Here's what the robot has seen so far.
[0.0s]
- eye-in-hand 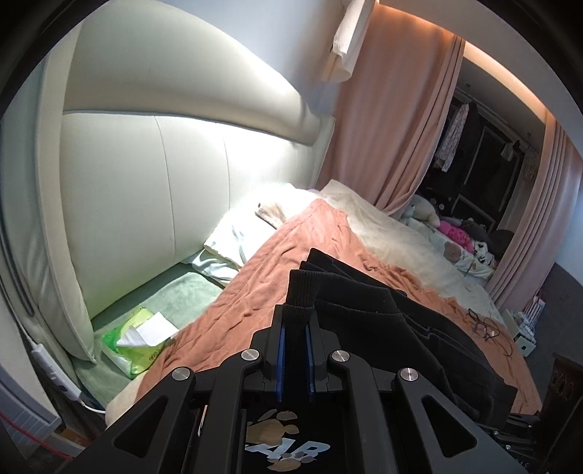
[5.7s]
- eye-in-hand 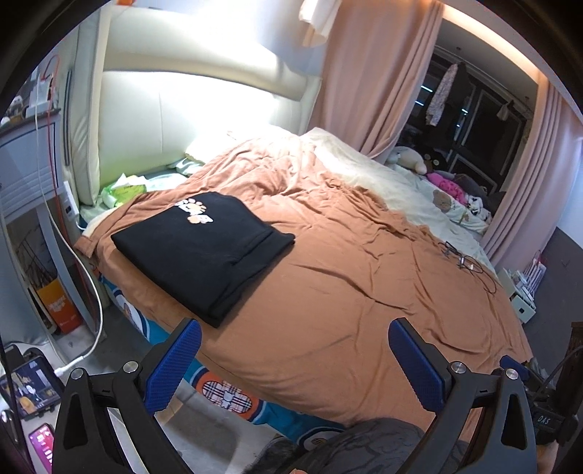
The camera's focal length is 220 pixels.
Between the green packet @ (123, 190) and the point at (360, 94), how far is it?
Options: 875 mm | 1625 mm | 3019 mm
1625 mm
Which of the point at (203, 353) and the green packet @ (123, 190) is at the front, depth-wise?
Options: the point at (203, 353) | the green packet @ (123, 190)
the point at (203, 353)
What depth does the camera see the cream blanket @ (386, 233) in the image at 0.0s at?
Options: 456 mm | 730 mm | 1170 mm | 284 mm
1170 mm
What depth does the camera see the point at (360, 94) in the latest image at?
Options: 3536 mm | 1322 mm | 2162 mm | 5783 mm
1322 mm
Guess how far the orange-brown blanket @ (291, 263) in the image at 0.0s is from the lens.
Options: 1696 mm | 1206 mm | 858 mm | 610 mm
610 mm
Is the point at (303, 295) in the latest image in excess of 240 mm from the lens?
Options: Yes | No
Yes
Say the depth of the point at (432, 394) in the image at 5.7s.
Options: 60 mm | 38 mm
60 mm
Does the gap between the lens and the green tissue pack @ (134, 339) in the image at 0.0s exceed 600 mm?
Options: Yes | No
No
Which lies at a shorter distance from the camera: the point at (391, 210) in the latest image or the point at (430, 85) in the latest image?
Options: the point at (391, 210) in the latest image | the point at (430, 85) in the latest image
the point at (391, 210) in the latest image
